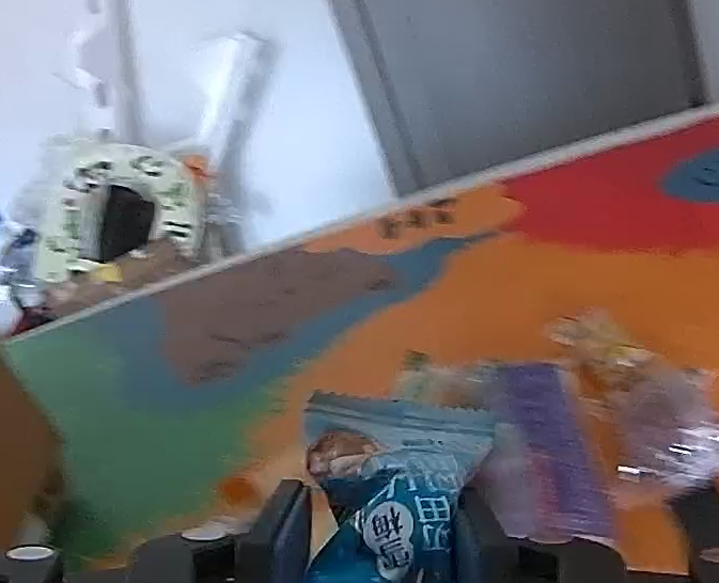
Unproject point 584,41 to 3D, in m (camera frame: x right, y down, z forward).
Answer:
(0.564, -0.633, 1.892)

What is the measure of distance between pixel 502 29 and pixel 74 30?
1.072 m

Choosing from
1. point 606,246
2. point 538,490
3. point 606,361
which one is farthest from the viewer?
point 606,246

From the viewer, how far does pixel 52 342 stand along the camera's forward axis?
0.611 m

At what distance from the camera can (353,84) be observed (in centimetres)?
194.0

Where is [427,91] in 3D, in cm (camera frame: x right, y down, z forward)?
(16.9, -50.0, 195.3)

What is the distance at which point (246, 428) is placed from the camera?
39.6 centimetres

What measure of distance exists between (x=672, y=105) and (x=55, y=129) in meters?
1.622

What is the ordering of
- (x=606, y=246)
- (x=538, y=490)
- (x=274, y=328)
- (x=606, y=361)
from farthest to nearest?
(x=274, y=328) → (x=606, y=246) → (x=606, y=361) → (x=538, y=490)

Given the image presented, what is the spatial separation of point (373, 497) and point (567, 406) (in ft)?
0.561

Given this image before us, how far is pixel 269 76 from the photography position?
1924 millimetres

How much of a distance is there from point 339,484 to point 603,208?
1.275 feet

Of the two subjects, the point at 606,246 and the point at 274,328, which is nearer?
the point at 606,246

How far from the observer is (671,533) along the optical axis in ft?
0.801

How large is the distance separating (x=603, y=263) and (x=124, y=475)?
0.914ft

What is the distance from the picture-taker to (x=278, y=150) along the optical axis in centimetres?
200.8

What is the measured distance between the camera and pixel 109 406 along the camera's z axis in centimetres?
47.1

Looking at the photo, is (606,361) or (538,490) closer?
(538,490)

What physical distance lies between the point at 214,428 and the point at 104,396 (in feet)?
0.387

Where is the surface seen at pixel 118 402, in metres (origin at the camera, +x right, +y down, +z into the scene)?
(-0.148, 0.067, 0.471)

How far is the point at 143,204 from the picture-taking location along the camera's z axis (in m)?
1.790

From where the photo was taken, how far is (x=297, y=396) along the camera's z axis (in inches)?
16.08

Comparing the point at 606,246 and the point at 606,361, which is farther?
the point at 606,246
